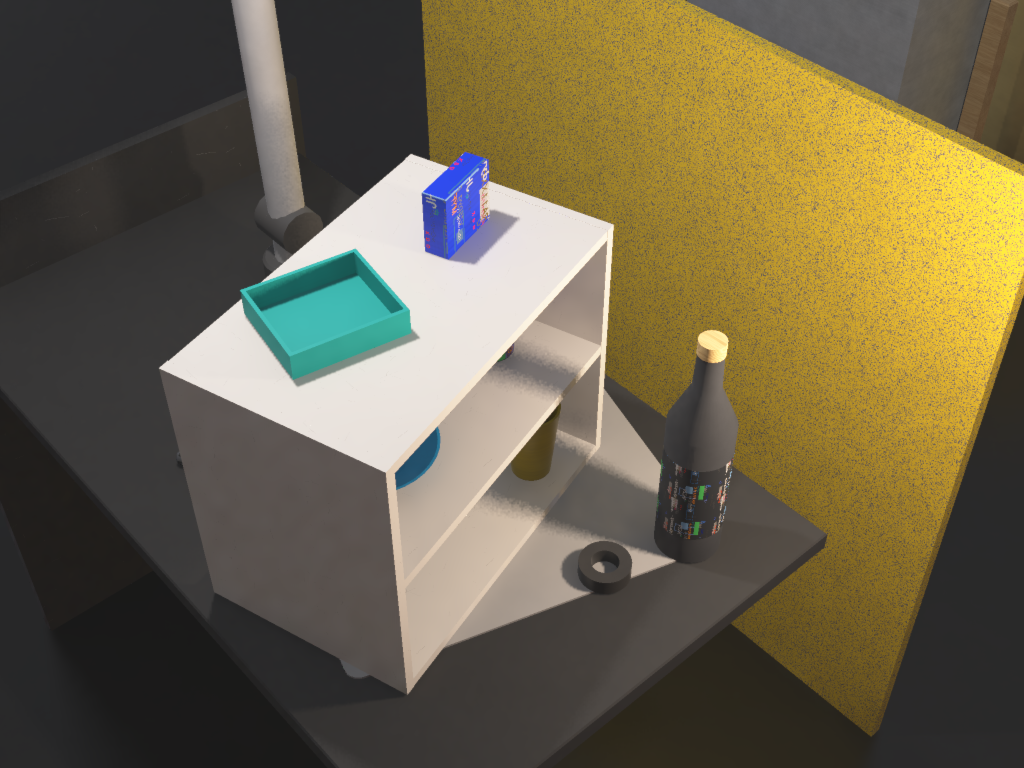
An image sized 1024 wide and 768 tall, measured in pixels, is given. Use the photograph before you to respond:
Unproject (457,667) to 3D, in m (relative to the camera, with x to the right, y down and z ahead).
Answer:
(-0.058, 0.299, 1.418)

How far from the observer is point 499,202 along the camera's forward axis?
1451 millimetres

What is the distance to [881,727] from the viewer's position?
217.1 cm

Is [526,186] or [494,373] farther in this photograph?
[526,186]

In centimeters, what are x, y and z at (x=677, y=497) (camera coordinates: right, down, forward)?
(17.9, 12.3, 145.2)

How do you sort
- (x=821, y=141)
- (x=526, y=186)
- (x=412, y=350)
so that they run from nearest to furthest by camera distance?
1. (x=412, y=350)
2. (x=821, y=141)
3. (x=526, y=186)

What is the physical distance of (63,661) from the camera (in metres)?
2.268

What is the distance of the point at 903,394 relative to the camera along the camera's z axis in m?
1.744

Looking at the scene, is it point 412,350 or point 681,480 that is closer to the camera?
point 412,350

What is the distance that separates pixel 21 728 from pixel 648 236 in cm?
127.5

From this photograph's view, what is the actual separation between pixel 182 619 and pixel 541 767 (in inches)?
45.60

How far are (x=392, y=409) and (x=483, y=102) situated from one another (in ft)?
3.478

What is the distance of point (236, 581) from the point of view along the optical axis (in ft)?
4.733

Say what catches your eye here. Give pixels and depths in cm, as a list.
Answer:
- tray [325,313]: 131.2 cm

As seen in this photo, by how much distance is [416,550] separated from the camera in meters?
1.306

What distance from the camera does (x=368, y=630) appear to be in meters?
1.350

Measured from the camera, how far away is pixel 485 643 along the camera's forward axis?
1.440 m

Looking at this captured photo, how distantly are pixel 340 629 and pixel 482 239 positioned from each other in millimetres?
429
